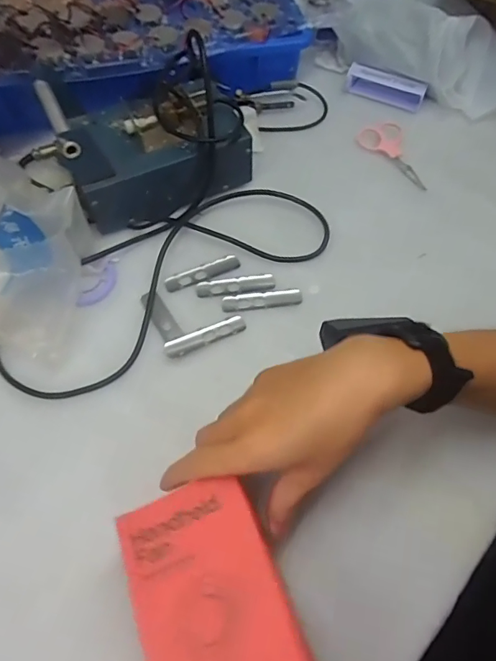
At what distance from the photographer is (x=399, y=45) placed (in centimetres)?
58.2

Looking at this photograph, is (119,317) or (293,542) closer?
(293,542)

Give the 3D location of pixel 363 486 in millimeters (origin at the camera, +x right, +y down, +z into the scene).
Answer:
(90, 121, 378)

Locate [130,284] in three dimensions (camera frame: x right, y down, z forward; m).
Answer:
(-0.116, -0.046, 0.477)

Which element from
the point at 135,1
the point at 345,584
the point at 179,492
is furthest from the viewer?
the point at 135,1

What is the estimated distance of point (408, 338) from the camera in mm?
316

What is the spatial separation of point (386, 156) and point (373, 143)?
2.4 centimetres

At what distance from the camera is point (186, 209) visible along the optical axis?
52.0 cm

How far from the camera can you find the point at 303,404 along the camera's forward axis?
0.294 m

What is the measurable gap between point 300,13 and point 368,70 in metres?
0.110

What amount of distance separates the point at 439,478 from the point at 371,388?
0.495ft

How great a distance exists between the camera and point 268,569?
29.6cm

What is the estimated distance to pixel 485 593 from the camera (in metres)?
0.406

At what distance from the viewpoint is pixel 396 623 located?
1.125 feet

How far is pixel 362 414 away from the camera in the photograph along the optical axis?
0.947 feet

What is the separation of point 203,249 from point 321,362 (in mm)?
237

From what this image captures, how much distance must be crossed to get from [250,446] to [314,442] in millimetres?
39

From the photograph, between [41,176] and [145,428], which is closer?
[145,428]

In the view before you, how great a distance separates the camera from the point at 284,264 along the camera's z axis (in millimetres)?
486

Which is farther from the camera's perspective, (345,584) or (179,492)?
(345,584)

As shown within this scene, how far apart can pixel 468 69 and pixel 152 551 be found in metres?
0.630

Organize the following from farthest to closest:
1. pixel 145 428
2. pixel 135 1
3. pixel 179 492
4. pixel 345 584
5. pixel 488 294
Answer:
pixel 135 1 → pixel 488 294 → pixel 145 428 → pixel 345 584 → pixel 179 492

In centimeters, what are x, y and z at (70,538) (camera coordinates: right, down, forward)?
(-14.1, 16.4, 39.6)
